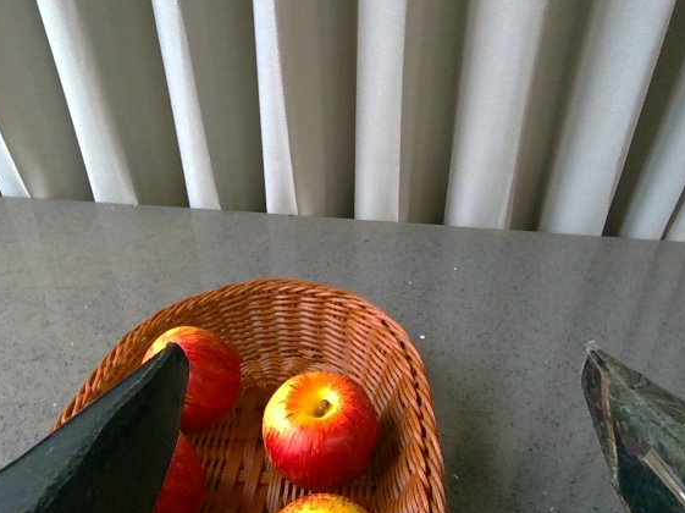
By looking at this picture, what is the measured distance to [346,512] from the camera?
0.236 m

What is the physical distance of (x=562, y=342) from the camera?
0.474 m

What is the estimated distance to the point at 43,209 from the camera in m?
0.748

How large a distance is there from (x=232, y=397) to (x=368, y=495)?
113 millimetres

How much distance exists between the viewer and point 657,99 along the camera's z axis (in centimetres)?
58.1

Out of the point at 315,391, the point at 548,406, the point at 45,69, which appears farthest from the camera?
the point at 45,69

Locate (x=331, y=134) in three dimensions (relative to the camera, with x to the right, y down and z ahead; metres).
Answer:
(-0.015, -0.164, 0.661)

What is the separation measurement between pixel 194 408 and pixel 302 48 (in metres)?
0.439

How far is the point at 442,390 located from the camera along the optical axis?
42.2cm

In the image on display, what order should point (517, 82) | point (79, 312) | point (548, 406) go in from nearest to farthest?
point (548, 406) → point (79, 312) → point (517, 82)

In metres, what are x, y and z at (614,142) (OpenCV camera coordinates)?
(0.329, -0.138, 0.588)

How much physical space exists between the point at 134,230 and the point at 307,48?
1.126 ft

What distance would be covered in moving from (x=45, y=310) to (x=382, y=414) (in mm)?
392

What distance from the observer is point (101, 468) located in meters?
0.069

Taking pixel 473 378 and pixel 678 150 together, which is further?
pixel 678 150

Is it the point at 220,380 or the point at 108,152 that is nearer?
the point at 220,380

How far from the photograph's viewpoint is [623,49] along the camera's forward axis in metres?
0.535

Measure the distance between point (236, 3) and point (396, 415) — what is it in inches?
20.69

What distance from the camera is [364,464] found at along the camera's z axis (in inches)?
11.77

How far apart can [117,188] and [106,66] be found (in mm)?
185

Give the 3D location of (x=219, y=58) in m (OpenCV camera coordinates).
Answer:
(-0.157, -0.253, 0.619)

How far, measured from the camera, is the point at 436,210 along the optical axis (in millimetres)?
719
